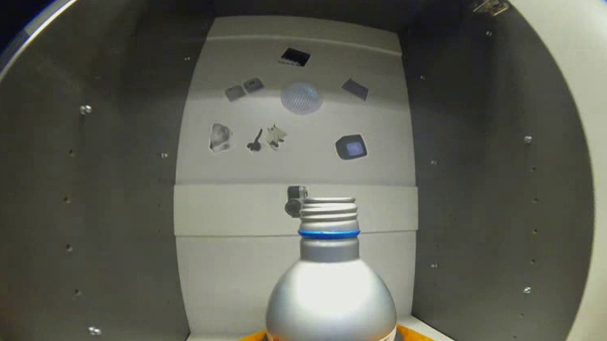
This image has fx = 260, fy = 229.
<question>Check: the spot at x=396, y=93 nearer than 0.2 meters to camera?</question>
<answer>no</answer>
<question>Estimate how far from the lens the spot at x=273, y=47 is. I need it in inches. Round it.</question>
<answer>17 inches</answer>
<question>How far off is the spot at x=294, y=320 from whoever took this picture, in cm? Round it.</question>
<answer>9 centimeters</answer>
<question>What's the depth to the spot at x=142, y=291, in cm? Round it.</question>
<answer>19 centimeters</answer>
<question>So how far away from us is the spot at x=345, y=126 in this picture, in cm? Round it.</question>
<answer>40 centimeters</answer>
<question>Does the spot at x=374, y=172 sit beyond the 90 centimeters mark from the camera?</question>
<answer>no</answer>
